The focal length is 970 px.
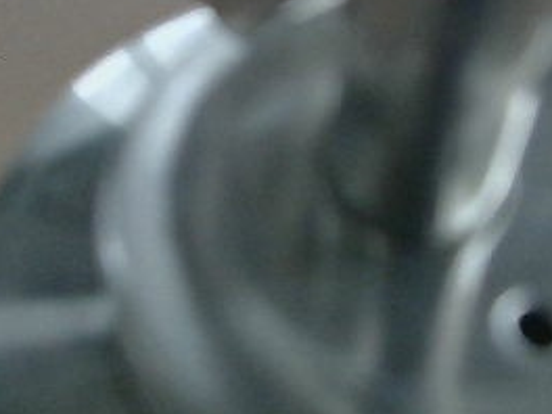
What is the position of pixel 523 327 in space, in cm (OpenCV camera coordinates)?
(2.6, 1.3, 10.6)

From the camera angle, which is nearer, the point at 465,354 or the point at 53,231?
the point at 465,354

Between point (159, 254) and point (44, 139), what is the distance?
0.122 ft

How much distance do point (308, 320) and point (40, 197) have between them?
0.148ft

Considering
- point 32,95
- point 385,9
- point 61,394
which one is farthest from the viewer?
point 32,95

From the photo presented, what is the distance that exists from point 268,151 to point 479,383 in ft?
0.114

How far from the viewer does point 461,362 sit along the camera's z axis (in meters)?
0.101

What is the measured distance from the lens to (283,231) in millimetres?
108

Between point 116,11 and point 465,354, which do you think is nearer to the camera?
point 465,354

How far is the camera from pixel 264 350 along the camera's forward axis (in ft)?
0.333

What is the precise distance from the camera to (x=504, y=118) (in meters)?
0.094

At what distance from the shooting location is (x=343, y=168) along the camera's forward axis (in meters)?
0.104

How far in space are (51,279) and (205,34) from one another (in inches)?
1.47

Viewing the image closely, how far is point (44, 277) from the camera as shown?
0.119 metres

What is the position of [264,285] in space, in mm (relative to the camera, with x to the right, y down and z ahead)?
(-1, 8, 105)

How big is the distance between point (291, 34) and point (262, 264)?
0.031m

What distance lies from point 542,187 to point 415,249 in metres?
0.018

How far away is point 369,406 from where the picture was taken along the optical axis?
0.322ft

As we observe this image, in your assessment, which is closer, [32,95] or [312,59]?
[312,59]

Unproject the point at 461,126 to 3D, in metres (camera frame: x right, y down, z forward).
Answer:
(0.018, -0.008, 0.093)

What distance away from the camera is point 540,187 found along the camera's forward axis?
4.39 inches

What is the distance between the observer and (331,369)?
10.0 centimetres

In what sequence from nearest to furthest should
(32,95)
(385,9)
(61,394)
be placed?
(385,9)
(61,394)
(32,95)
